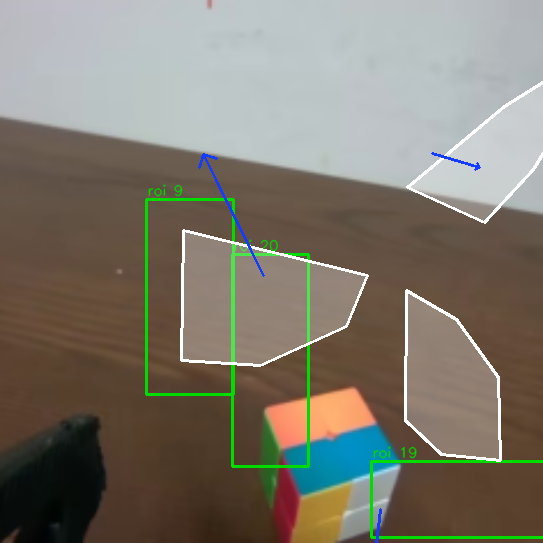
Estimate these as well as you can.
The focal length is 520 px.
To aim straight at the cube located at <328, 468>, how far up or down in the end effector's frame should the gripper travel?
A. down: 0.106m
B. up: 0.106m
A.
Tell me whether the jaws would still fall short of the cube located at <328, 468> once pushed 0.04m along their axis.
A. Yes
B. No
A.
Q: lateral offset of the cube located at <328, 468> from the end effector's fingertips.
Left: 0.006m.
